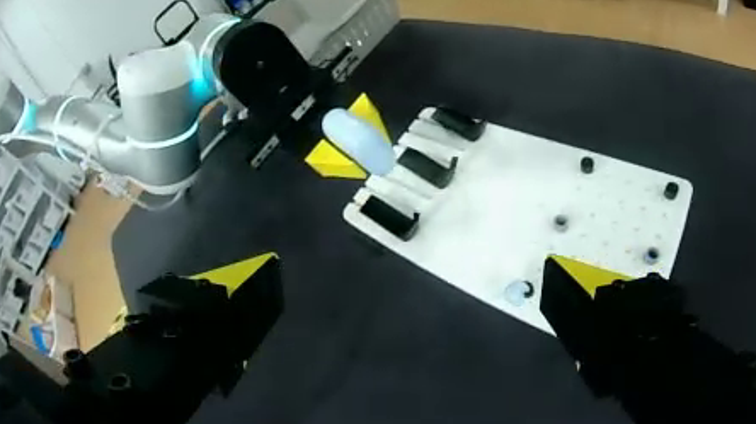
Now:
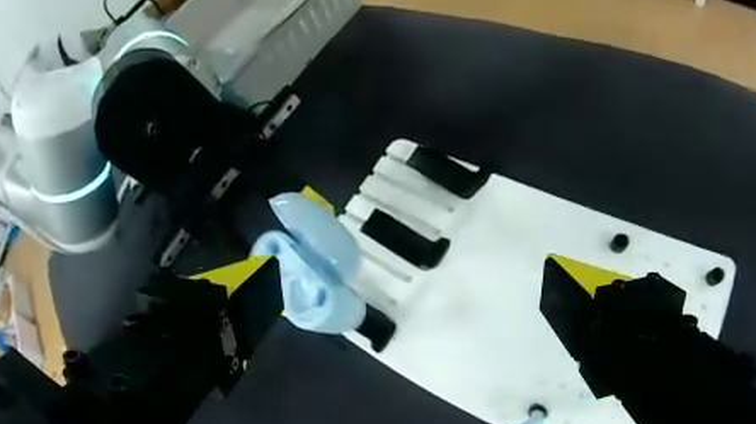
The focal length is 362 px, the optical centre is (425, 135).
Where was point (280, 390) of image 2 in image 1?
[323, 292]
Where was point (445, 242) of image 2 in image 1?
[453, 158]
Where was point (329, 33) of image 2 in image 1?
[375, 39]
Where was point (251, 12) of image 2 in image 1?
[308, 26]
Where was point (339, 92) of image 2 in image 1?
[384, 80]
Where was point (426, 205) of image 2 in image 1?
[444, 148]
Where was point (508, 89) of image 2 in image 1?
[510, 70]
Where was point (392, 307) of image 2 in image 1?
[415, 217]
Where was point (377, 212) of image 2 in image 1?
[408, 149]
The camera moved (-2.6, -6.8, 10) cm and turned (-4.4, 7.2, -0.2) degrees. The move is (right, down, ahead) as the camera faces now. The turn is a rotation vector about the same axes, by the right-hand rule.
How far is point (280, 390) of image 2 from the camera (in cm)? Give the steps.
Match in image 1: (323, 292)
Lens distortion: too large to triangulate
Estimated depth ≈ 20.5 cm
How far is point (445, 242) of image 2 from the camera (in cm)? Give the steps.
Match in image 1: (453, 158)
Lens distortion: small
Corrected for the turn = (453, 158) rotated by (4.4, -7.2, 0.2) degrees = (407, 130)
Shift in y = 130 - 242 = -112 px
Pixels from centre = 130 - 135 = -5 px
Depth = (focal length × move down - pixels from centre × move ahead) / shift = (362 × (-6.8) - (-5) × 10) / (-112) = (-2461.6 - (-50)) / (-112) = -2411.6 / (-112) = 21.5 cm
